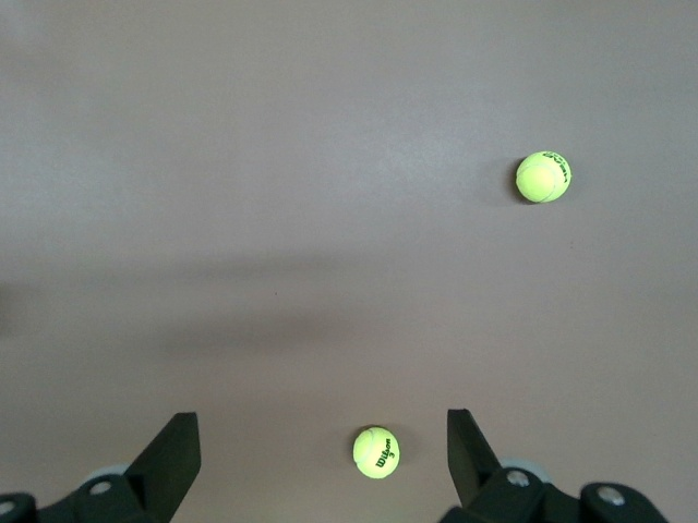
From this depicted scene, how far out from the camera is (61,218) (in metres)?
0.599

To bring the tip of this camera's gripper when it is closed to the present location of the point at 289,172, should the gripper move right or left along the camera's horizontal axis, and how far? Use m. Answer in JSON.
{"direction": "left", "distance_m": 0.076}

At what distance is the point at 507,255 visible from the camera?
0.603m

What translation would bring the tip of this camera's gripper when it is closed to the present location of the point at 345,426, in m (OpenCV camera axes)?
(0.001, 0.191, 0.483)

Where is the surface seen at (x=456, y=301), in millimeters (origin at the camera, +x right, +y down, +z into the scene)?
(152, 55, 615)

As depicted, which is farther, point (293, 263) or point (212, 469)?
point (212, 469)

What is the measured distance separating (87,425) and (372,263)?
50.9cm

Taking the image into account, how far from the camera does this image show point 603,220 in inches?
23.41

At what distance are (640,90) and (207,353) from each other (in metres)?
0.713

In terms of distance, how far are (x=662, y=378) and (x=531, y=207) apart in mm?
335

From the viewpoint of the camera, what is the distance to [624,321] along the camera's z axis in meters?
0.618

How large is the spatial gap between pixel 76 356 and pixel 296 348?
1.092 feet

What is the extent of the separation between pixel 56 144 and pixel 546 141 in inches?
26.82

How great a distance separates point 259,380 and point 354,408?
151 millimetres

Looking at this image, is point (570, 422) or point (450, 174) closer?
point (450, 174)

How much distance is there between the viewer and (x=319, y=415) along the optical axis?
0.644m

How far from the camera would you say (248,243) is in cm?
60.3

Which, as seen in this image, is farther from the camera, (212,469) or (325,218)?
(212,469)

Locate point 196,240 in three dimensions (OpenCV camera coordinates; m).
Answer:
(-0.222, -0.033, 0.603)

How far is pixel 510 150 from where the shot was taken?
0.580 m

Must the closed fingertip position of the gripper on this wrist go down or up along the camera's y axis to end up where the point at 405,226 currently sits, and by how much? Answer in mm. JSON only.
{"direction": "up", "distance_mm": 112}

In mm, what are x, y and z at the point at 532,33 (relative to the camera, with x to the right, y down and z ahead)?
(241, -306, 556)

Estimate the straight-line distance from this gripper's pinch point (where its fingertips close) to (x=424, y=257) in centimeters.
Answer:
46.1

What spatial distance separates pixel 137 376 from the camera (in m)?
0.636

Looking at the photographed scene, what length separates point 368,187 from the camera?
590 mm
